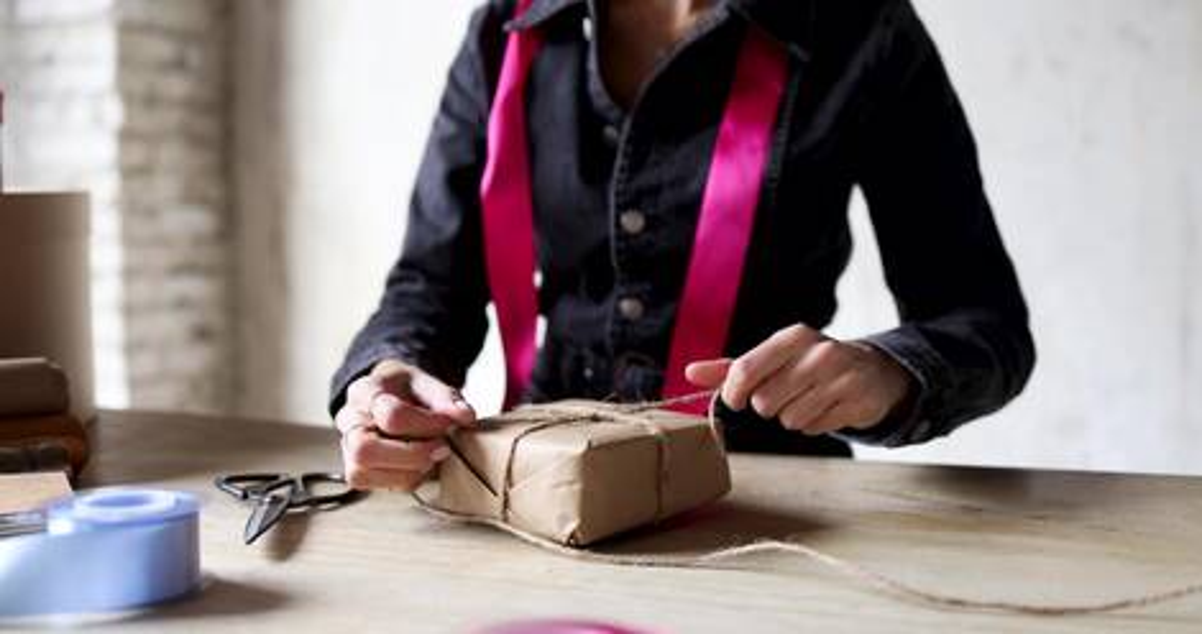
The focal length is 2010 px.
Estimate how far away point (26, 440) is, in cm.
138.9
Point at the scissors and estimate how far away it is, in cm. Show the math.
Pixel: (285, 497)
Edges: (221, 489), (361, 492)
Size in the image = sqrt((361 - 221)^2 + (492 - 489)^2) = 140 px
Real size ≈ 9.5 cm
Depth = focal length * real size / size in the image = 2010 * 9.5 / 140 = 136.4 cm
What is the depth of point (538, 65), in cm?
169.0
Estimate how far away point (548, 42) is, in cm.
168.7
